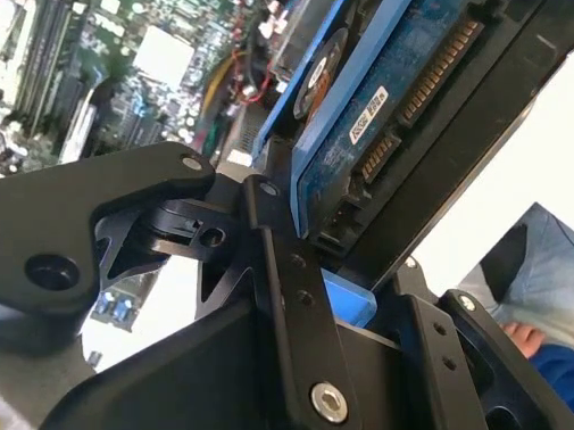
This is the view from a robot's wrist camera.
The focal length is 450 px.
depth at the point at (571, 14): 7.7 cm.
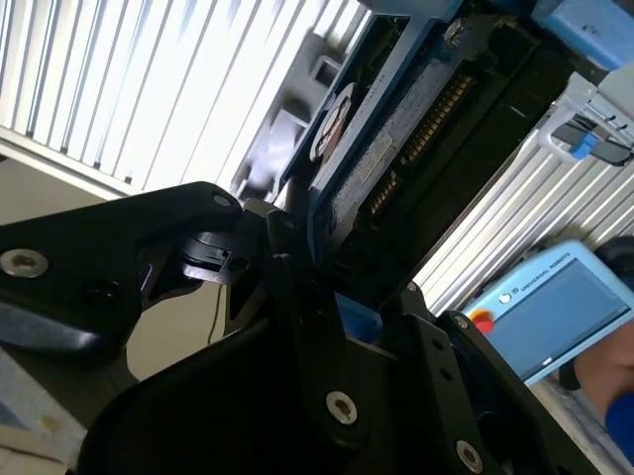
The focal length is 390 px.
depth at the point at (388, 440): 7.1 cm.
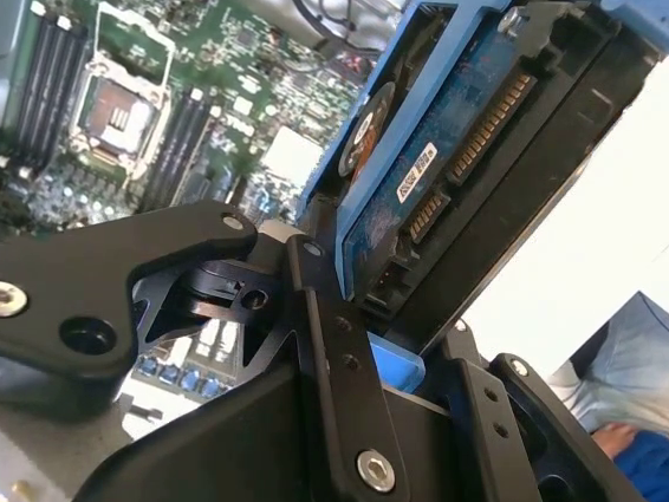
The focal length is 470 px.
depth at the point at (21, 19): 40.6 cm.
